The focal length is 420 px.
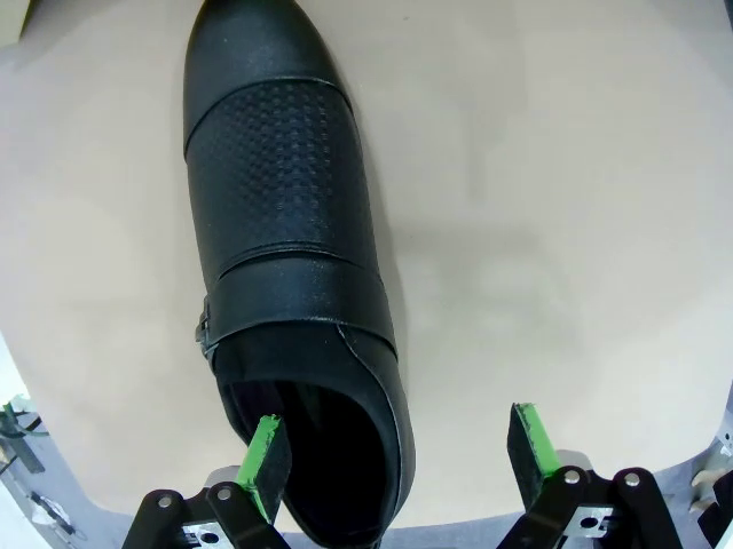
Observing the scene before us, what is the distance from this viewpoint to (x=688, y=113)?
0.151 meters

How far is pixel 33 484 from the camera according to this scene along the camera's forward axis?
6.402ft

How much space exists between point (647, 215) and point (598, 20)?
10.2cm

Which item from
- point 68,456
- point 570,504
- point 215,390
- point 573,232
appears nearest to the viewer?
point 570,504

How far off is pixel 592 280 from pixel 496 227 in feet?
0.197

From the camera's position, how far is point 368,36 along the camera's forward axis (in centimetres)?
17.2

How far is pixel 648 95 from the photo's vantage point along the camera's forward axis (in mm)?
154

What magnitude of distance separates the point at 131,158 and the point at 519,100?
8.35 inches

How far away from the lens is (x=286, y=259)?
0.141 m

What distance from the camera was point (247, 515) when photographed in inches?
3.09

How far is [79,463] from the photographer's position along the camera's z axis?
0.332 m

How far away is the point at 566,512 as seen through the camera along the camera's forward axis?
7.0 centimetres

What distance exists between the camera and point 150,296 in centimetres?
24.2

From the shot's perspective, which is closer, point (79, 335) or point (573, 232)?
point (573, 232)

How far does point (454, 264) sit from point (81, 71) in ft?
0.837

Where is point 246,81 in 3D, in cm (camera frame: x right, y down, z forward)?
(-4.4, -8.4, 15.2)

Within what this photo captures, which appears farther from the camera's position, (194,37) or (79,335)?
(79,335)

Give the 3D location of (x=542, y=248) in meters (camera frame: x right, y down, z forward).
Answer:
(0.092, -0.019, 0.192)

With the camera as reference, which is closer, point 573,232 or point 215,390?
point 573,232

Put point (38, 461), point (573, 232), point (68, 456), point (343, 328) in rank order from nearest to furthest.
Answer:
point (343, 328) < point (573, 232) < point (68, 456) < point (38, 461)

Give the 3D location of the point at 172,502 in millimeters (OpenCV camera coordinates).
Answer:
(-44, 51, 84)

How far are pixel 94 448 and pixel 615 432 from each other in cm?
42.3

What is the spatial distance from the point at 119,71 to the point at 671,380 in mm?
381
